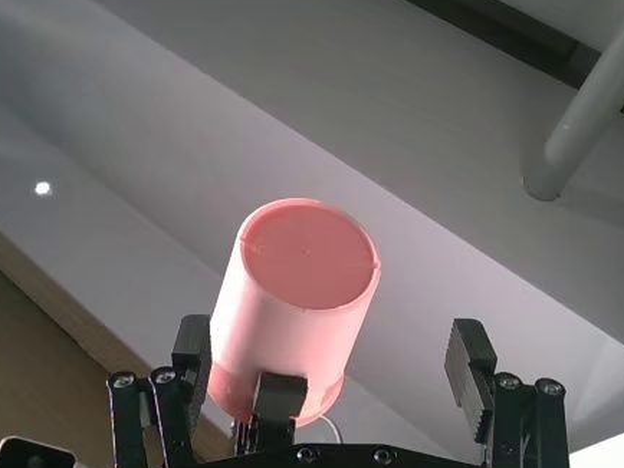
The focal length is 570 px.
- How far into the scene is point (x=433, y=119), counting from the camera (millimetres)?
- Close to 798 millimetres.
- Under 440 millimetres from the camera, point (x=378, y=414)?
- No
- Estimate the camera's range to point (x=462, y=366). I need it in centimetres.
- The depth is 17.1 centimetres.
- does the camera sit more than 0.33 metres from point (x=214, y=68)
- Yes
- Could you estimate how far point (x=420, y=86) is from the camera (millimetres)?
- It's roughly 839 millimetres from the lens.
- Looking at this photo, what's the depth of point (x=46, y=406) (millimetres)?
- I'd say 1025 millimetres.
